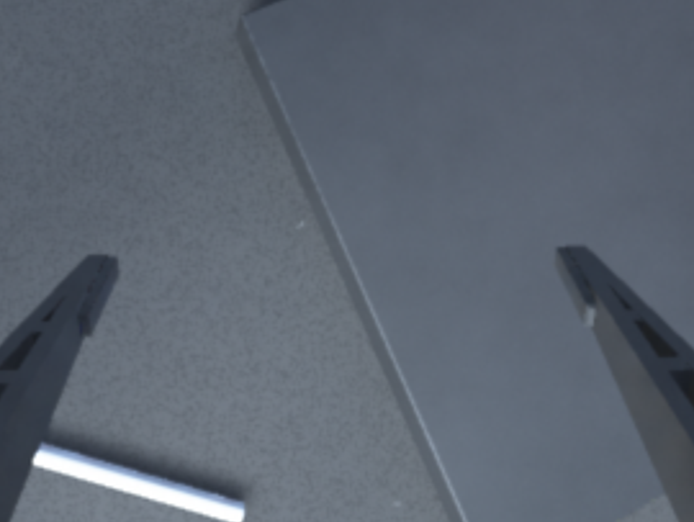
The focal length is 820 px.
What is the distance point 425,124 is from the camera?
0.930 ft

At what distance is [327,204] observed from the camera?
27.8 centimetres

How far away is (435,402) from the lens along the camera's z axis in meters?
0.288

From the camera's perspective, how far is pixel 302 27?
0.897ft

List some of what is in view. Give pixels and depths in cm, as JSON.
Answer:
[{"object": "box", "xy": [602, 135], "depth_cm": 29.7}]
